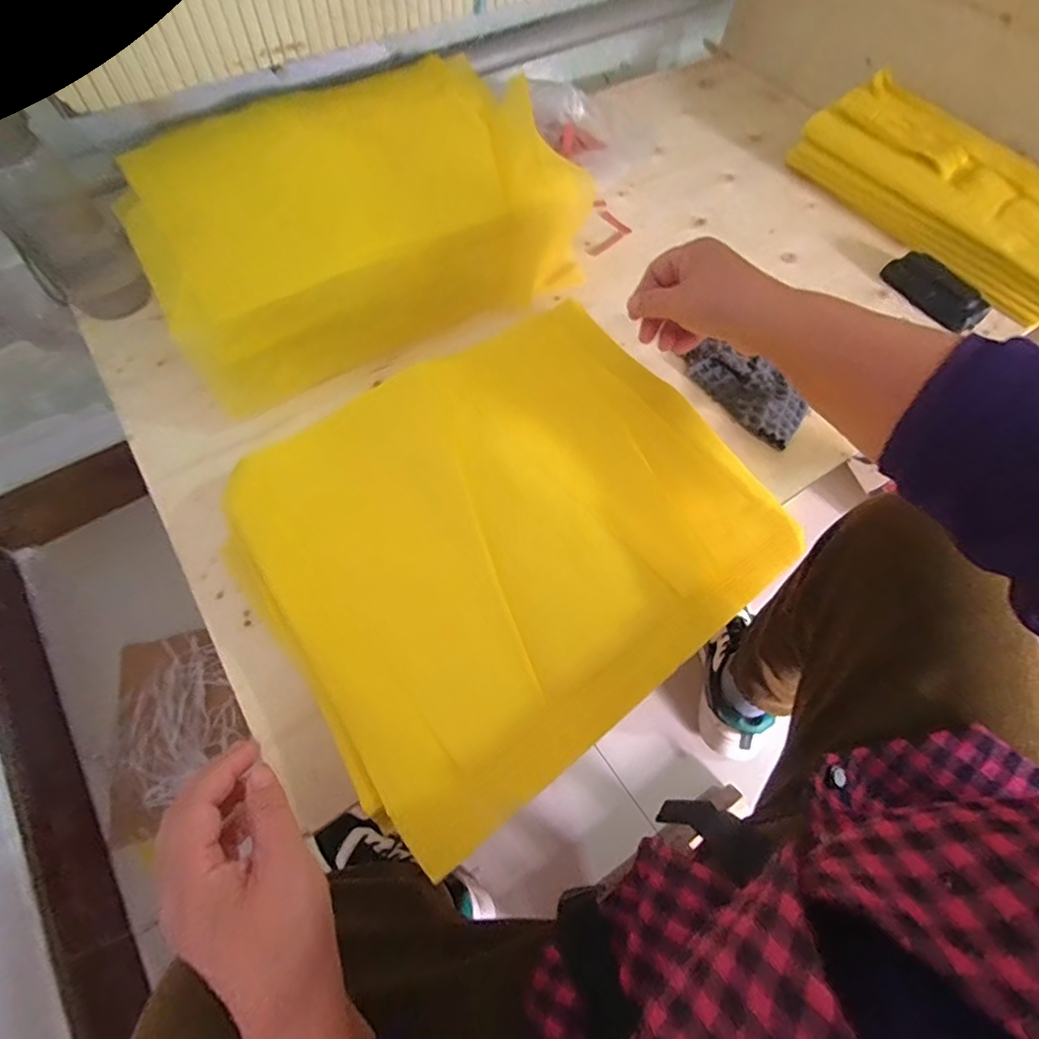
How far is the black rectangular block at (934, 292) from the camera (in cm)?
57.6
